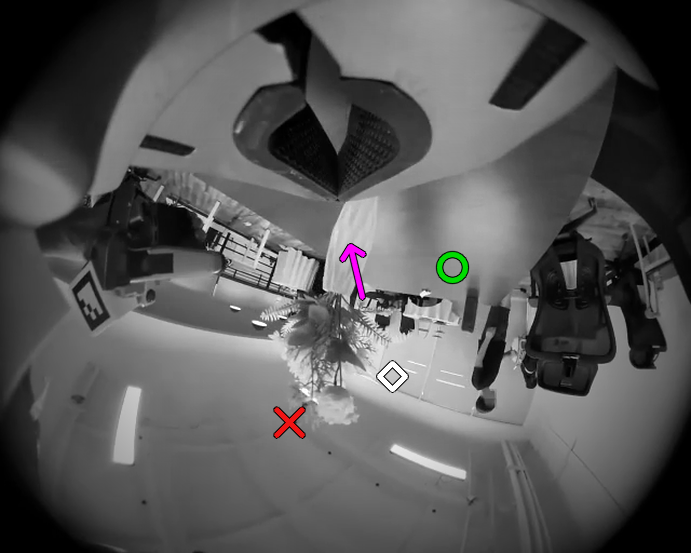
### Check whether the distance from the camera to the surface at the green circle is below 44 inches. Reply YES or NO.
YES

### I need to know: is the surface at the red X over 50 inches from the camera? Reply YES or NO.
YES

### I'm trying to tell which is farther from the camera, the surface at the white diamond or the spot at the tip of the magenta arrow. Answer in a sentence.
I'd go with the surface at the white diamond.

